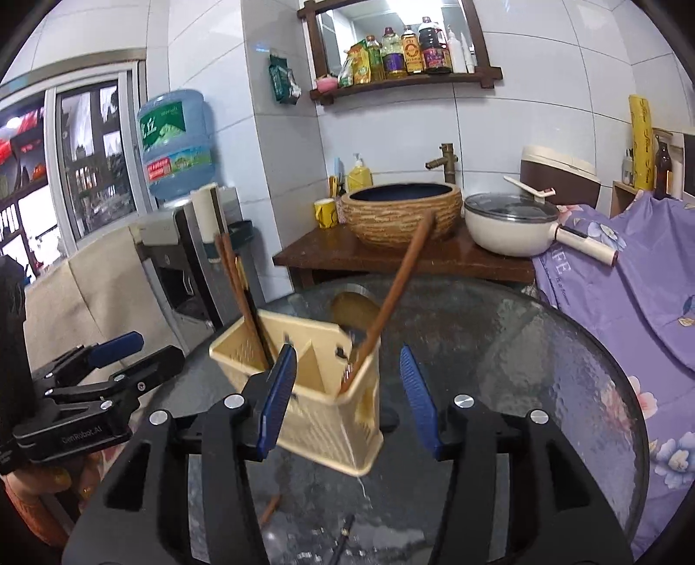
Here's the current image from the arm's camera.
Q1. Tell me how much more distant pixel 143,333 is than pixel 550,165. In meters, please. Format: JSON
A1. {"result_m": 0.287}

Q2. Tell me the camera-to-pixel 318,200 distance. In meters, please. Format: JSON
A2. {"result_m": 1.104}

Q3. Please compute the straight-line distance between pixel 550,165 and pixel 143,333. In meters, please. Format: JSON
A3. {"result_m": 1.578}

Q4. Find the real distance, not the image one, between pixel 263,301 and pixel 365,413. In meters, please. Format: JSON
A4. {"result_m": 0.972}

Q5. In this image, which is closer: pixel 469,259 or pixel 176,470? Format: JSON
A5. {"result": "pixel 176,470"}

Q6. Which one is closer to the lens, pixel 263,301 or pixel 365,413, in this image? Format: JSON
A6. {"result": "pixel 365,413"}

